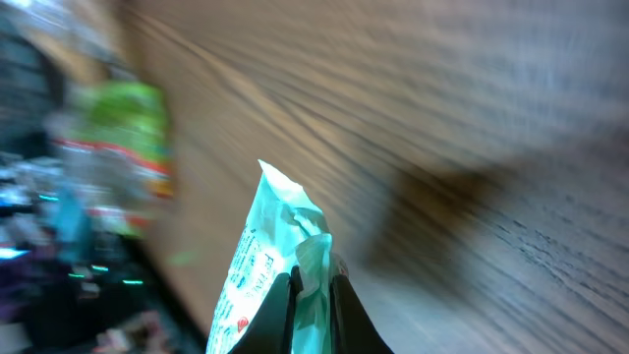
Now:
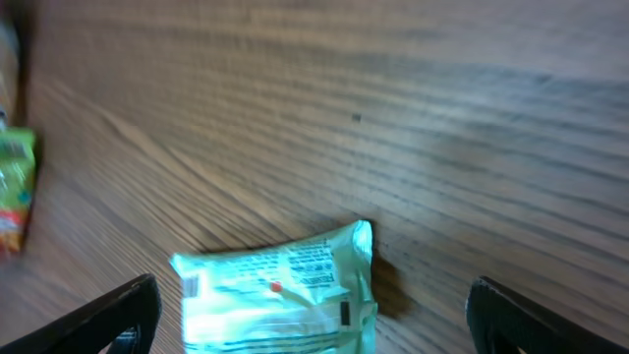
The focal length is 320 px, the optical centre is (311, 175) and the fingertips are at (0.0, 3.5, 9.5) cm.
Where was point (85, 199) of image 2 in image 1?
[207, 153]
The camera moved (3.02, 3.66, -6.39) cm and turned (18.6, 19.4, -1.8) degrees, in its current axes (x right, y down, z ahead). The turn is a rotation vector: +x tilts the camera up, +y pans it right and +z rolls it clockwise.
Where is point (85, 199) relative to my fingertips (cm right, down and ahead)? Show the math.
In image 1: (207, 153)
Lens distortion: small
Corrected for the turn = (207, 153) rotated by (-18.6, -19.4, 1.8) degrees = (58, 260)
Shift in y = 260 − 199 = 61 px
Pixels from centre = 260 − 175 = 85 px
Depth = (focal length × move down − pixels from centre × move ahead) / shift = (320 × 3.66 − 85 × (-6.39)) / 61 = (1171.2 − (-543.15)) / 61 = 1714.35 / 61 = 28.1 cm
Right of the camera ≈ -20.2 cm
Down from the camera ≈ 2.1 cm
Offset = (right, down, depth) − fingertips = (-20.2, 2.1, 28.1) − (0.0, 3.5, 9.5) = (-20.2, -1.4, 18.6) cm
Between the fingers? no
